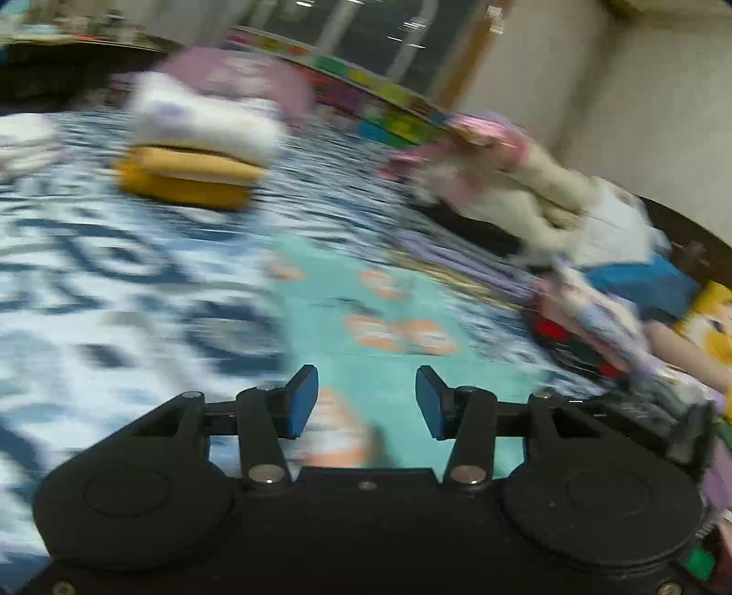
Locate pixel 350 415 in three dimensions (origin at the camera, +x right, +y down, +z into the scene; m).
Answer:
(-0.012, 0.086, 0.232)

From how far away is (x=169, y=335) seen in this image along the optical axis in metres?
0.215

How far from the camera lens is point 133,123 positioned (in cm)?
29.0

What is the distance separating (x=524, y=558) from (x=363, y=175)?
1172 millimetres

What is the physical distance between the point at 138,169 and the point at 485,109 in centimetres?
185.1

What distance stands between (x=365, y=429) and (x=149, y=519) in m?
0.197

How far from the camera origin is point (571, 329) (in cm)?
48.8

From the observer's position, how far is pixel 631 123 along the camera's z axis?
1230 mm

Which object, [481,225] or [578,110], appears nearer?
[481,225]

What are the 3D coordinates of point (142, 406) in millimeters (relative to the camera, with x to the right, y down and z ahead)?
(-133, 66, 162)

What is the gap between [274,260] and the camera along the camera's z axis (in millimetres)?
371

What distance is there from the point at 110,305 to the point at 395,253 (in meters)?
0.411

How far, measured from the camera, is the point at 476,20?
1415 millimetres

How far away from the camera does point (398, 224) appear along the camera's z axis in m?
0.541

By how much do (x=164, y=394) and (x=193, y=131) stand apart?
30.8 centimetres

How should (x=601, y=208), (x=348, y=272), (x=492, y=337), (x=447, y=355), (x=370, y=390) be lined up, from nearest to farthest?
(x=370, y=390) < (x=447, y=355) < (x=348, y=272) < (x=492, y=337) < (x=601, y=208)

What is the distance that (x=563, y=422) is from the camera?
0.077m

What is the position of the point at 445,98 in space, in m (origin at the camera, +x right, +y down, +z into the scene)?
(0.433, -1.099, 1.652)

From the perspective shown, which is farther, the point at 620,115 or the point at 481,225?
the point at 620,115

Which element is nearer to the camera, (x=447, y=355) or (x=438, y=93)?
(x=447, y=355)

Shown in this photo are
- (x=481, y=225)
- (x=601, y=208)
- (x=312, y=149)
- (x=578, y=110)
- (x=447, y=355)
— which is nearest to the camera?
(x=447, y=355)

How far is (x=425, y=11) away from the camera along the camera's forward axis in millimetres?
1327

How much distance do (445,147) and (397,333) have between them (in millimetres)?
874
